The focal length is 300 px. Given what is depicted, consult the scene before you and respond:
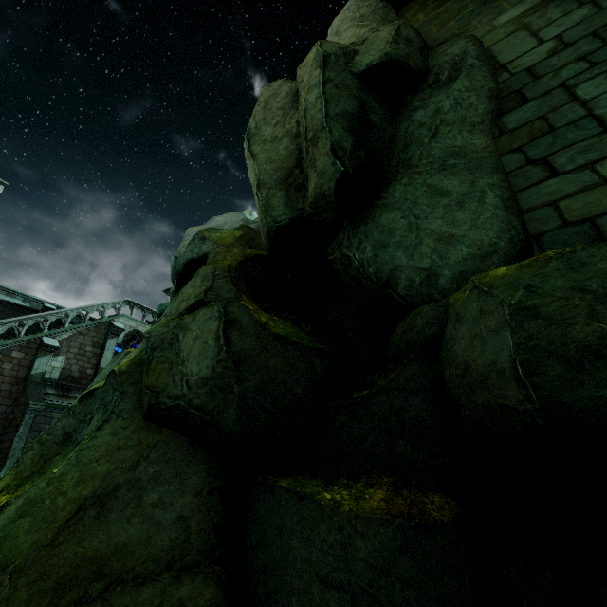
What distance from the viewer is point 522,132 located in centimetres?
514

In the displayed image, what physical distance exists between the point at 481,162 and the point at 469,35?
4.00 metres

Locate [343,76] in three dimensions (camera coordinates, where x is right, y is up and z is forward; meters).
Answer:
(0.87, 4.89, 6.54)

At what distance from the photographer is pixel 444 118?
5.78 m

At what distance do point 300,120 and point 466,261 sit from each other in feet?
16.5

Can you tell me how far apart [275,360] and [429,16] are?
9732 millimetres

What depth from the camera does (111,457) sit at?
4.59 metres

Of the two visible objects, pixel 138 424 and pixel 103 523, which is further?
pixel 138 424

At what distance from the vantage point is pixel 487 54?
6.30 m

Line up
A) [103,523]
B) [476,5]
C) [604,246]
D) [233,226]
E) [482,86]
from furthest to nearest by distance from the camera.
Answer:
1. [233,226]
2. [476,5]
3. [482,86]
4. [103,523]
5. [604,246]

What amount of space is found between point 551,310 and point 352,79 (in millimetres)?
6538

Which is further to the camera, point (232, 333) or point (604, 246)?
point (232, 333)

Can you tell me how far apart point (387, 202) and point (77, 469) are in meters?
6.60

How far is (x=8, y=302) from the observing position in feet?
58.9

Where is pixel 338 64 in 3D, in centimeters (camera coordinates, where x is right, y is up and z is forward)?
(76, 524, 664)

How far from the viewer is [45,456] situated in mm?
5805

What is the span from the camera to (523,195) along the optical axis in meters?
4.68

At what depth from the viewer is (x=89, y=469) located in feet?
14.7

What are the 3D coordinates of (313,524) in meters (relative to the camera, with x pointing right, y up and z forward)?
(0.11, -2.43, 3.34)

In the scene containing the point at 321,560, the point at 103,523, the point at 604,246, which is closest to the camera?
the point at 604,246

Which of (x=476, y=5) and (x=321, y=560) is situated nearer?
(x=321, y=560)

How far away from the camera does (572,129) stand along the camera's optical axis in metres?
4.70

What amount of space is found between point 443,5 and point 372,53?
314cm
